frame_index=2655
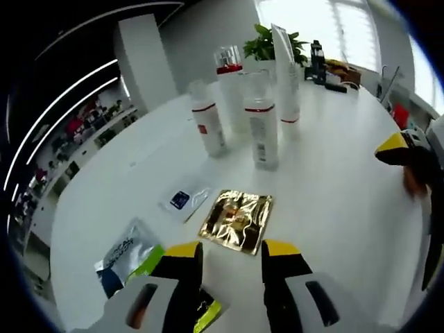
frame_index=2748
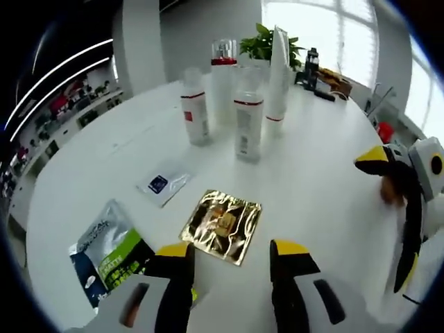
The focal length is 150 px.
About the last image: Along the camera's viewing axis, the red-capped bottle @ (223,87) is 8.8 in out.
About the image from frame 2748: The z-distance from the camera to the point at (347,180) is 6.7 in.
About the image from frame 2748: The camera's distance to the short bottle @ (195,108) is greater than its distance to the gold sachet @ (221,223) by 1.9 in.
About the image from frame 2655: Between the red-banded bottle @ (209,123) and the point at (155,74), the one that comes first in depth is the red-banded bottle @ (209,123).
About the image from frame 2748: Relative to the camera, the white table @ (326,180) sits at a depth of 6.7 in.
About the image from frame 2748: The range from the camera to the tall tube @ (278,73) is 6.5 in.
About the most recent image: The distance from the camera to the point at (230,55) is 7.3 in.
